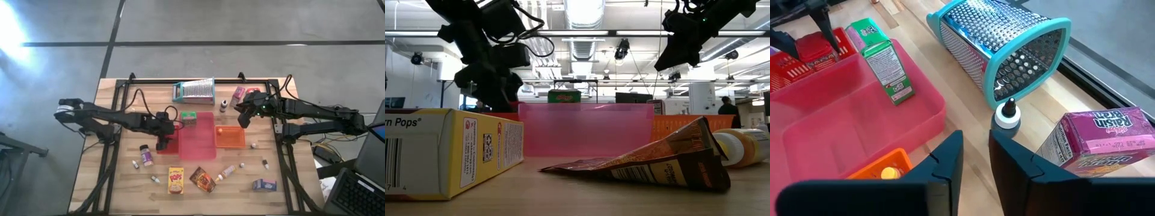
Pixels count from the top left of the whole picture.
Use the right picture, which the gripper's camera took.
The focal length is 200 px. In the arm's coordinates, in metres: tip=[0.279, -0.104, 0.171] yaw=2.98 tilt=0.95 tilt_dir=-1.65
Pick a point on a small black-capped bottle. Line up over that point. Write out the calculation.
Small black-capped bottle: at (1006, 117)
Going straight down, the gripper lands at: (984, 195)
Gap right in the image ≈ 0.029 m
Gap up in the image ≈ 0.064 m
Image right, in the arm's axes = (cos(yaw), sin(yaw)) = (cos(2.98), sin(2.98)) = (-0.987, 0.161)
Image up, in the arm's axes = (-sin(yaw), cos(yaw)) = (-0.161, -0.987)
Move = gap right × image right + gap up × image up = 0.029 × (-0.987, 0.161) + 0.064 × (-0.161, -0.987) = (-0.039, -0.058) m
Goal = tip + move = (0.279, -0.104) + (-0.039, -0.058) = (0.240, -0.162) m
Length of the move = √((-0.039)² + (-0.058)²) = 0.070 m
Lined up before moving (within 0.02 m)? 0.070 ≥ 0.02, so no
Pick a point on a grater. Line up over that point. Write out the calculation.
Grater: at (1004, 42)
Going straight down, the gripper lands at: (984, 195)
Gap right in the image ≈ 0.037 m
Gap up in the image ≈ 0.161 m
Image right, in the arm's axes = (cos(yaw), sin(yaw)) = (cos(2.98), sin(2.98)) = (-0.987, 0.161)
Image up, in the arm's axes = (-sin(yaw), cos(yaw)) = (-0.161, -0.987)
Move = gap right × image right + gap up × image up = 0.037 × (-0.987, 0.161) + 0.161 × (-0.161, -0.987) = (-0.062, -0.153) m
Goal = tip + move = (0.279, -0.104) + (-0.062, -0.153) = (0.217, -0.257) m
Length of the move = √((-0.062)² + (-0.153)²) = 0.165 m
Lined up before moving (within 0.02 m)? 0.165 ≥ 0.02, so no
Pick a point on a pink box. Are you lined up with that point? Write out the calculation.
Pink box: at (1098, 141)
Going straight down, the gripper lands at: (984, 195)
Gap right in the image ≈ 0.099 m
Gap up in the image ≈ 0.022 m
Image right, in the arm's axes = (cos(yaw), sin(yaw)) = (cos(2.98), sin(2.98)) = (-0.987, 0.161)
Image up, in the arm's axes = (-sin(yaw), cos(yaw)) = (-0.161, -0.987)
Move = gap right × image right + gap up × image up = 0.099 × (-0.987, 0.161) + 0.022 × (-0.161, -0.987) = (-0.101, -0.006) m
Goal = tip + move = (0.279, -0.104) + (-0.101, -0.006) = (0.178, -0.110) m
Length of the move = √((-0.101)² + (-0.006)²) = 0.101 m
Lined up (within 0.02 m)? 0.101 ≥ 0.02, so no
